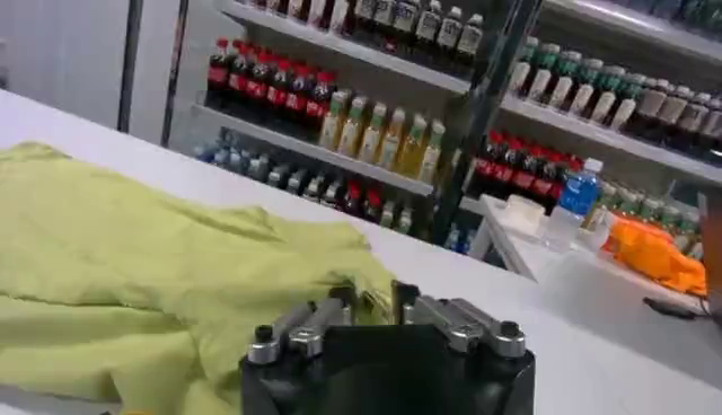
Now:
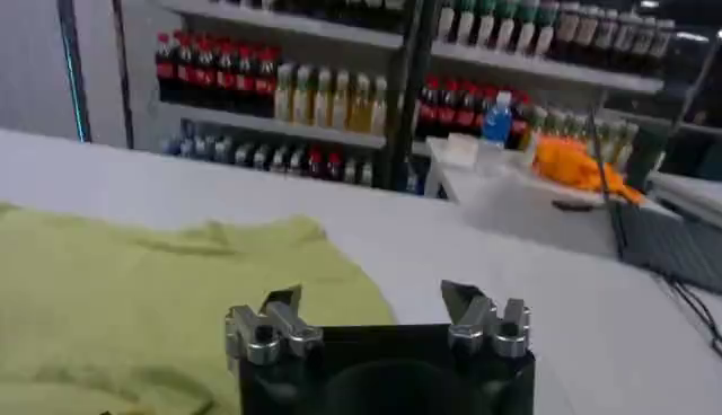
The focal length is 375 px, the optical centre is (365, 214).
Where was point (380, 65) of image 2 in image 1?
[438, 109]
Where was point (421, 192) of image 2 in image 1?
[462, 251]
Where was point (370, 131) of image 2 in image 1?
[418, 176]
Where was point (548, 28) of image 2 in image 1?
[630, 101]
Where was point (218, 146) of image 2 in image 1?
[253, 161]
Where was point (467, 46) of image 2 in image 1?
[538, 105]
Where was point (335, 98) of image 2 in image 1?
[387, 135]
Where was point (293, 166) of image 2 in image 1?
[328, 197]
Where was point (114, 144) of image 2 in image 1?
[148, 140]
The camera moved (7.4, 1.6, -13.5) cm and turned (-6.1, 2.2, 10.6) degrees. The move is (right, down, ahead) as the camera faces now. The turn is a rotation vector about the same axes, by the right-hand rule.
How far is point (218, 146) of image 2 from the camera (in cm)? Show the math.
Match in image 1: (253, 161)
Lens distortion: small
With the camera's turn undone = (253, 161) rotated by (6.1, -2.2, -10.6) degrees = (223, 143)
Shift in x = 223 - 218 = 5 px, too small to triangulate
Estimated depth ≈ 144.8 cm
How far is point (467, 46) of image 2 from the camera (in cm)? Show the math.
Match in image 1: (538, 105)
Lens distortion: small
With the camera's turn undone = (538, 105) rotated by (6.1, -2.2, -10.6) degrees = (501, 33)
Shift in x = 501 - 467 = 34 px
Pixels from centre = 501 - 365 = 136 px
Depth = (focal length × move right - pixels from centre × move ahead) / shift = (375 × 7.4 - 136 × (-13.5)) / 34 = (2775 - (-1836)) / 34 = 4611 / 34 = 135.6 cm
